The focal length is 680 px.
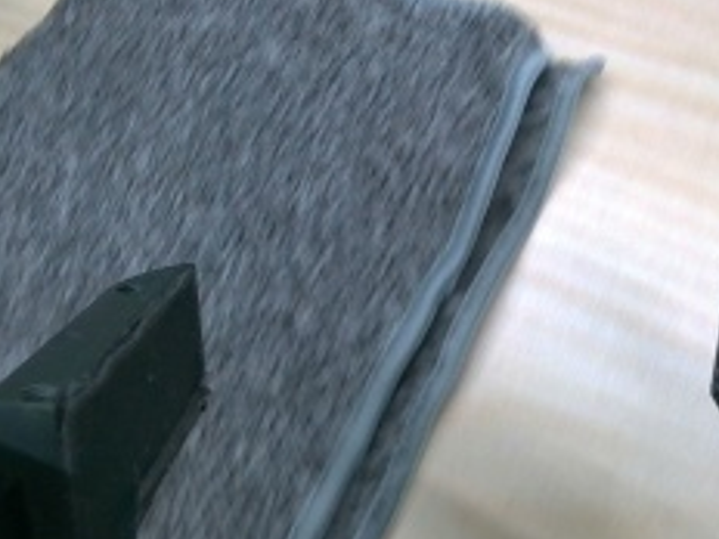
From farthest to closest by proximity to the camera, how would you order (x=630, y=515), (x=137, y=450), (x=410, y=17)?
(x=410, y=17), (x=630, y=515), (x=137, y=450)

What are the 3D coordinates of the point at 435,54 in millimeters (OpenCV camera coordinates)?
(20, -55, 170)

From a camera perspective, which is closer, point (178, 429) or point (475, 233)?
point (178, 429)

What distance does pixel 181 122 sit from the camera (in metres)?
0.17

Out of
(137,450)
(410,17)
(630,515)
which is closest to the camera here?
(137,450)

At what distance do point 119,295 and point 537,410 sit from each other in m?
0.09

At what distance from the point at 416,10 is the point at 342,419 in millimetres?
106

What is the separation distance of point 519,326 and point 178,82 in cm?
10.8

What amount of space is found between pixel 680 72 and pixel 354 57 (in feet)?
0.28

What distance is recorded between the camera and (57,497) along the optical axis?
6.6cm

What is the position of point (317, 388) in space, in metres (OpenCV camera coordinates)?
(-0.008, 0.025, 0.143)

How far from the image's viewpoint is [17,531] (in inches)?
2.60

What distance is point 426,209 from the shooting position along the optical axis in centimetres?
15.8

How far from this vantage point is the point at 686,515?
0.12m

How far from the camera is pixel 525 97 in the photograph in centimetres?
16.2

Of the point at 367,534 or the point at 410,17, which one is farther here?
the point at 410,17

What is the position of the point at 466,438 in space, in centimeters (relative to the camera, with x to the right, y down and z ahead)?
(2.2, 3.4, 13.6)

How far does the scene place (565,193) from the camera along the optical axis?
158 mm

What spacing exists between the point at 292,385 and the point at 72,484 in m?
0.08

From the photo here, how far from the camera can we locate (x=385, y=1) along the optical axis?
17.6 centimetres

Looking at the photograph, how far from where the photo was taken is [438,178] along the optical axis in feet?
0.53

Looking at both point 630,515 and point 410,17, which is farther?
point 410,17

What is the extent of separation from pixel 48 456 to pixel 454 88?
13.0 cm
